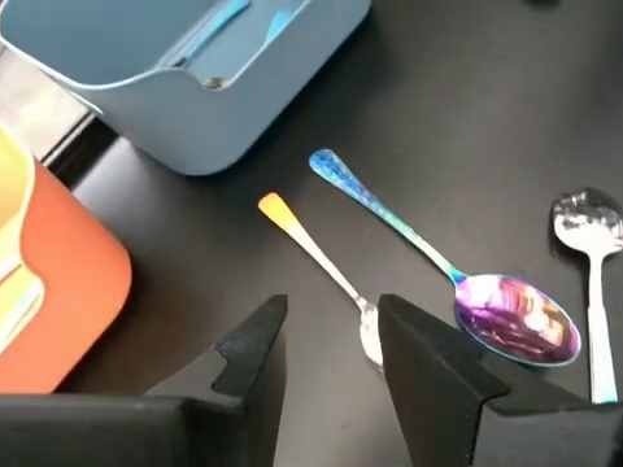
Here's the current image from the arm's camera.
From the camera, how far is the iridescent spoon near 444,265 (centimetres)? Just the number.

25.8

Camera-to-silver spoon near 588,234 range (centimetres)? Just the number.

24.4

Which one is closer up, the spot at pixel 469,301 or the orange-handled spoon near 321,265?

spot at pixel 469,301

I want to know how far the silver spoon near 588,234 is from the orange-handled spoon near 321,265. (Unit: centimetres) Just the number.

15.7

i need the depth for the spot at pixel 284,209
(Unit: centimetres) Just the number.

29.9

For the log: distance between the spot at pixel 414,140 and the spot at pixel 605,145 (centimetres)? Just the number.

11.8

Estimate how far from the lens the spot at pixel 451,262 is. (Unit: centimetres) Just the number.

26.2

